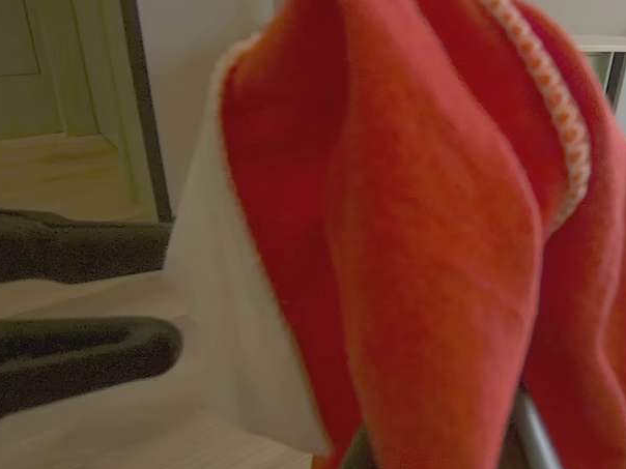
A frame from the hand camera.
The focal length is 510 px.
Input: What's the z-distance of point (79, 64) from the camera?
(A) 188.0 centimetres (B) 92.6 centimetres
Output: (A)
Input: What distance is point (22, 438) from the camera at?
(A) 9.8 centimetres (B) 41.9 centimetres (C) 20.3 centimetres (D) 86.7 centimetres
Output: (D)
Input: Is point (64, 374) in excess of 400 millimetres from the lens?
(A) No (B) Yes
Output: (A)
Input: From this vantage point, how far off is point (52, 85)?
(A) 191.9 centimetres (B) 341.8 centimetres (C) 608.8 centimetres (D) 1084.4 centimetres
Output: (A)
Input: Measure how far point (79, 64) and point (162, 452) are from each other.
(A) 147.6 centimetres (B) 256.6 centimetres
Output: (A)
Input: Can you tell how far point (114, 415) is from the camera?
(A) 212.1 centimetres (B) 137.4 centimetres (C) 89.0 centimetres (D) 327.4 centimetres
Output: (C)
